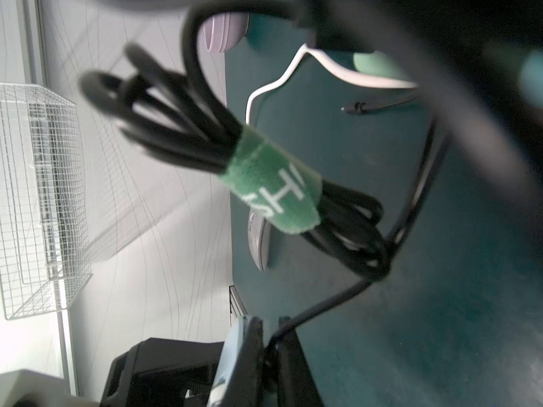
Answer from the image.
[request] What depth does the camera see the point at <171, 379> at, in metres? Format: JSON
[reply] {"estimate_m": 0.154}
[request] Which has the lower depth value, the point at <77, 269> or the point at <431, 376>? Format: JSON
[reply] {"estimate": "point at <431, 376>"}
[request] 0.39 m — is the point at <77, 144> closer than that to the camera? Format: JSON
[reply] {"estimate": false}
